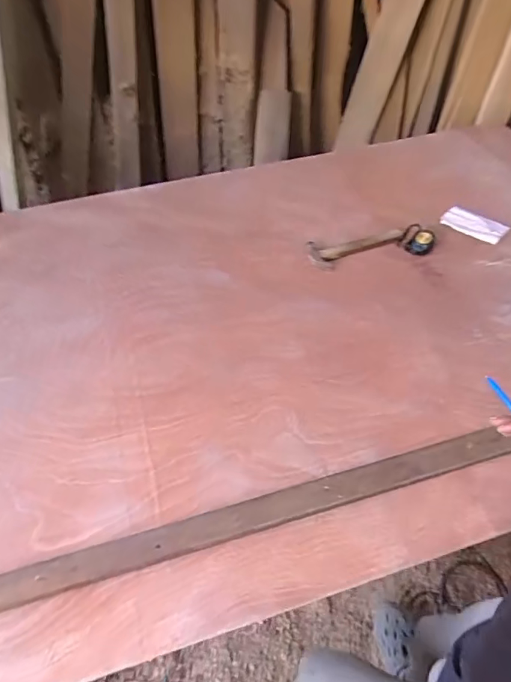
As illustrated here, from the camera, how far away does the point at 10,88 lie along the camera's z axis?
5.978ft

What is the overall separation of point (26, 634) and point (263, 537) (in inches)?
14.19

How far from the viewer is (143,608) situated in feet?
1.960

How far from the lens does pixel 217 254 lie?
3.663ft

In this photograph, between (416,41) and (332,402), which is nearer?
(332,402)

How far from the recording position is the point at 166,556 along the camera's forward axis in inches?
25.01

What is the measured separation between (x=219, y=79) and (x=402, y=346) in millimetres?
1547

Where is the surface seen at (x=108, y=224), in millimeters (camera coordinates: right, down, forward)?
(-408, -323, 1201)

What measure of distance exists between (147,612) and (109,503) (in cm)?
18.7

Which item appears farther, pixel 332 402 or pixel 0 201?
pixel 0 201

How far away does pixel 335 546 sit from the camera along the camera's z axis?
0.642 meters

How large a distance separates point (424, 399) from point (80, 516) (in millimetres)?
657

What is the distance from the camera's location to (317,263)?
1064mm

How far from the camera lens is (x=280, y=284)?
1.049 meters

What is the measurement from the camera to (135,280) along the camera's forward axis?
1068 mm

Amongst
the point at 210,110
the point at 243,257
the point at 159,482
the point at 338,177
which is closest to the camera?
the point at 159,482

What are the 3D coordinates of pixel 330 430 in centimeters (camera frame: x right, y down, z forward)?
(14.2, 16.9, 77.8)

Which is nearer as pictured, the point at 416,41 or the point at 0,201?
the point at 416,41

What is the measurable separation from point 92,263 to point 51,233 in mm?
194

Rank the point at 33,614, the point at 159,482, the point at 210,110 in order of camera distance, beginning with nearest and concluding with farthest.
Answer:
the point at 33,614 < the point at 159,482 < the point at 210,110

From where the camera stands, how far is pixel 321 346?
2.976 feet

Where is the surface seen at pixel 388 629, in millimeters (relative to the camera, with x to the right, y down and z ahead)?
(371, 807, 1125)

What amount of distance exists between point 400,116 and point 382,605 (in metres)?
1.581
